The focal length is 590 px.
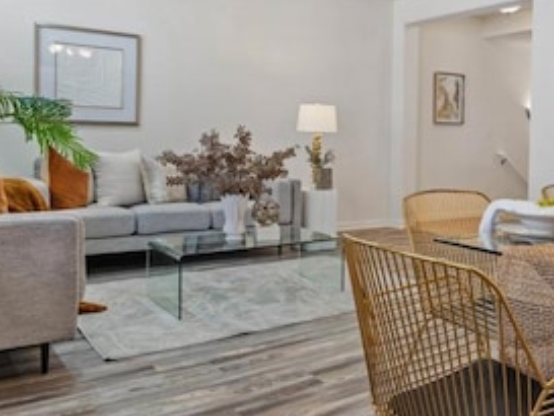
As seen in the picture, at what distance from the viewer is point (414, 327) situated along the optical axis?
47.1 inches

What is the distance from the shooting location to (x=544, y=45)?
4779 millimetres

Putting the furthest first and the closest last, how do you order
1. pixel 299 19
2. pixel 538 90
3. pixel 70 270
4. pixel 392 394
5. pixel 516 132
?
pixel 516 132
pixel 299 19
pixel 538 90
pixel 70 270
pixel 392 394

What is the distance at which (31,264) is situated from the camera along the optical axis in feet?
8.82

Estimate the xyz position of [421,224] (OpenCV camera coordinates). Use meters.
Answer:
(0.53, 0.06, 2.12)

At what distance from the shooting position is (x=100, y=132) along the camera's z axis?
18.3 feet

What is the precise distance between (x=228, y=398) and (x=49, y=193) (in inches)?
110

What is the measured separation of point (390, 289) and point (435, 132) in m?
6.12

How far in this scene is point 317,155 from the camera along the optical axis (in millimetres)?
6124

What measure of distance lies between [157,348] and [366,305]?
2006 millimetres

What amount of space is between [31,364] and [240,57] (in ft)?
12.4

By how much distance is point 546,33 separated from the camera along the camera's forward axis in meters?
4.77

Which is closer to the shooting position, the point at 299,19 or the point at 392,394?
the point at 392,394

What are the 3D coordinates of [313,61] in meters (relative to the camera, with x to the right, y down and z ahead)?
(0.41, -1.57, 6.34)

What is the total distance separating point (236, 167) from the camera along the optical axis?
12.8 ft

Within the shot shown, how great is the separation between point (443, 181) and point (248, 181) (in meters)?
3.90

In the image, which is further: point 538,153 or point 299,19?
point 299,19

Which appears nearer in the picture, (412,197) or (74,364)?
(412,197)

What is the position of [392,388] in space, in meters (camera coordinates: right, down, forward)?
(0.26, 0.39, 1.30)

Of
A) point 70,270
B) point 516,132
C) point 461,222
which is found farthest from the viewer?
point 516,132

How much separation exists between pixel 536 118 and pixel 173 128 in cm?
332

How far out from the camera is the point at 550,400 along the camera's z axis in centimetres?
121

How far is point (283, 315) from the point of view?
3.51 meters
